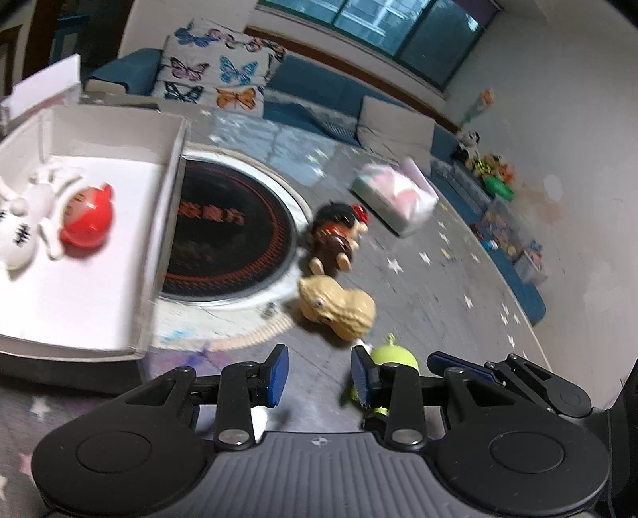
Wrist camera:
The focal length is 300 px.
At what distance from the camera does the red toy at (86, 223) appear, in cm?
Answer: I'd estimate 16.8cm.
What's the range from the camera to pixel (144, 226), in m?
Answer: It's about 0.240m away.
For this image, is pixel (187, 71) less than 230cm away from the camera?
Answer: Yes.
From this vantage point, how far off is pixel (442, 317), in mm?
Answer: Its depth is about 366mm.
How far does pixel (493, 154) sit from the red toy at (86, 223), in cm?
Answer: 266.8cm or so.
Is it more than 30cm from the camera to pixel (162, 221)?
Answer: No.
